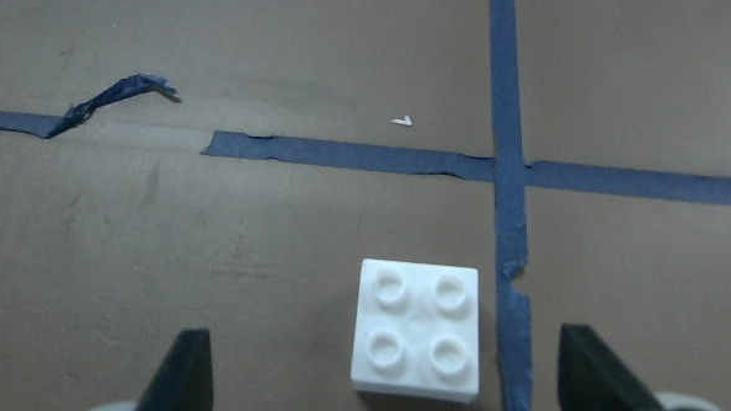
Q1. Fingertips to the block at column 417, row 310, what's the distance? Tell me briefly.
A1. The distance separating the block at column 417, row 310 from the fingertips is 1.7 cm.

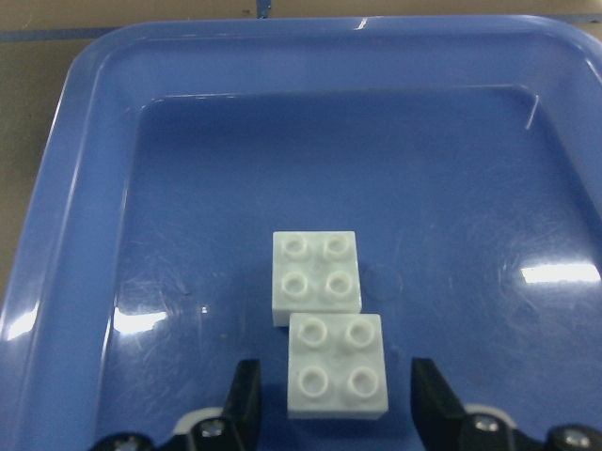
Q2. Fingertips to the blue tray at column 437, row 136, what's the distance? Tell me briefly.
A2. The distance separating the blue tray at column 437, row 136 from the fingertips is 13.5 cm.

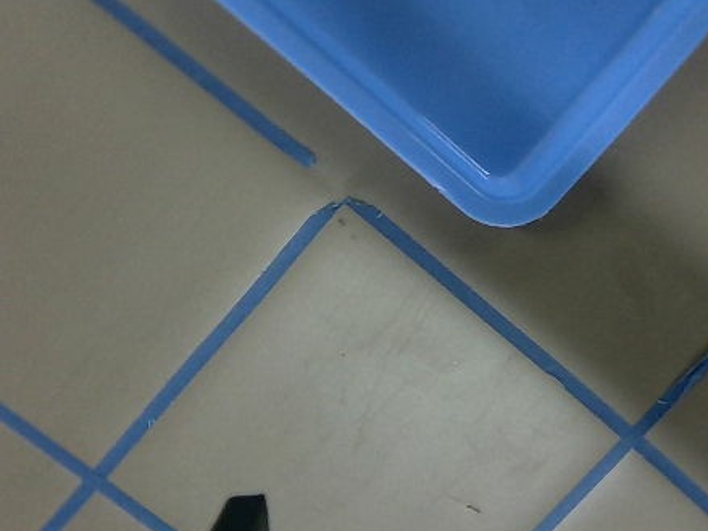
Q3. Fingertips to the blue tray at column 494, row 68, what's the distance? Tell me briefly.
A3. The distance separating the blue tray at column 494, row 68 from the fingertips is 31.5 cm.

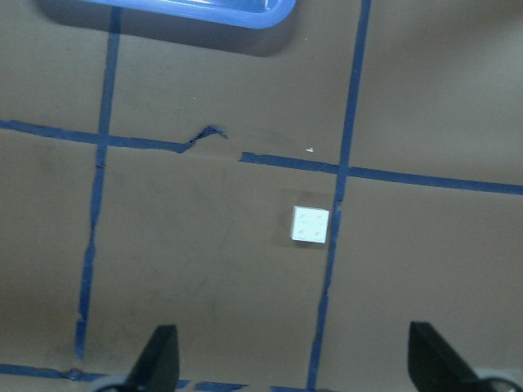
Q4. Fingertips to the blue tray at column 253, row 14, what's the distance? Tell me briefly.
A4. The distance separating the blue tray at column 253, row 14 from the fingertips is 28.6 cm.

